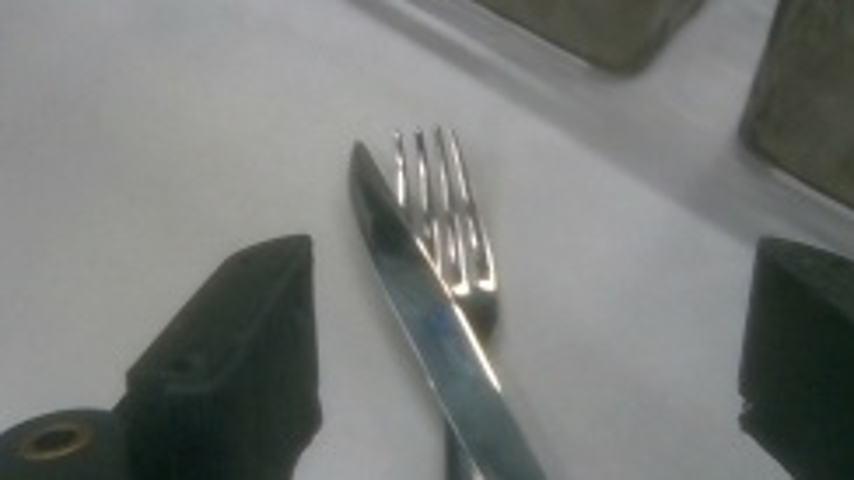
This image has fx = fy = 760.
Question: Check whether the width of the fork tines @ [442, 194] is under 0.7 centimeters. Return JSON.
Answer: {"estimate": false}

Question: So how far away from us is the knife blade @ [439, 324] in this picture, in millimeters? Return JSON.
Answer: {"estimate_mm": 185}

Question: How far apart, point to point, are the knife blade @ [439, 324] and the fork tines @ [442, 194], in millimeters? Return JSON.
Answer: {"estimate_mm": 41}

